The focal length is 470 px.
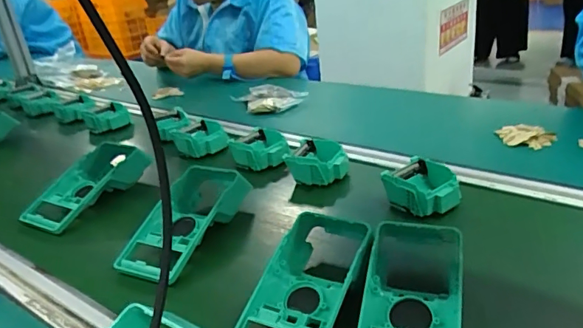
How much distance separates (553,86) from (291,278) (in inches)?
101.16

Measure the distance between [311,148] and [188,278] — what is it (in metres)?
0.288

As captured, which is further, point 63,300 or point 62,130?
point 62,130

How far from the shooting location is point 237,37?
126.1 cm

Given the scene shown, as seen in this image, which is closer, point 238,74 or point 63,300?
point 63,300

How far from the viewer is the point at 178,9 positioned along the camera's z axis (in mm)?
1371

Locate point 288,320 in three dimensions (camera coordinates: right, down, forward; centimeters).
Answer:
(-0.2, 13.8, 41.8)

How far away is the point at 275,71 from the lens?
1.206m

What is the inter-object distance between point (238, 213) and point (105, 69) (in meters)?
0.927

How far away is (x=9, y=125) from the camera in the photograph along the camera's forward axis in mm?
955

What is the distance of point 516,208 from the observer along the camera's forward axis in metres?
0.563

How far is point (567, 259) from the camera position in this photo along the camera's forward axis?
1.554 ft

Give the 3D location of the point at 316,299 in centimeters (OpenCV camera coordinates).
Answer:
(2.3, 12.7, 44.4)

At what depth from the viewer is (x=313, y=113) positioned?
0.940 meters

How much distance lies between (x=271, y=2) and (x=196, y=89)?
11.19 inches

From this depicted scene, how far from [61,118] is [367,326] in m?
0.878

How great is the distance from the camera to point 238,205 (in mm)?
626

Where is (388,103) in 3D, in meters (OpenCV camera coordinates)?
(0.197, -0.123, 0.962)

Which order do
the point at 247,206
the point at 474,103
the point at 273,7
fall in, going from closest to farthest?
the point at 247,206
the point at 474,103
the point at 273,7

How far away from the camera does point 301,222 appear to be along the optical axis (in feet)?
1.649

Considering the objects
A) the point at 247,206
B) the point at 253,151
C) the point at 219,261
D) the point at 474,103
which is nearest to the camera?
the point at 219,261

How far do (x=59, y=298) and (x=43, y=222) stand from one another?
0.560 feet

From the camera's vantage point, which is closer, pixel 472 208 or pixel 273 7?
pixel 472 208
